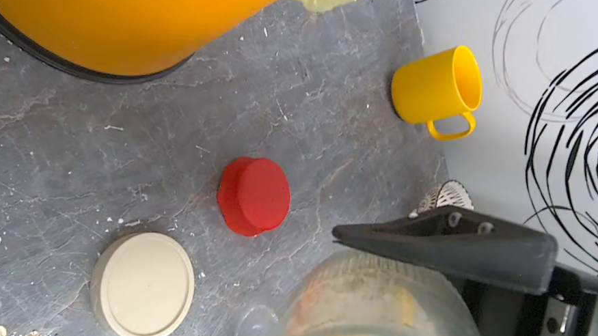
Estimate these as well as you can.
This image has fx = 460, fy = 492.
Q1. With the gripper camera view in mind, would the red cap at (251, 189) be wider than 5 cm? (Y/N)
A1. Y

Q2. If the gripper picked up the yellow cup at (439, 84), would it bring it closer to the camera or farther from the camera to place it at the beige lid at (142, 283)?
A2. Closer

Q3. The beige lid at (142, 283) is the destination. Which way should the red cap at (251, 189) be pushed: left or right?
A3. Left

Q4. From the camera's view, compared with the beige lid at (142, 283), is the yellow cup at (439, 84) right or left?
A4. Right

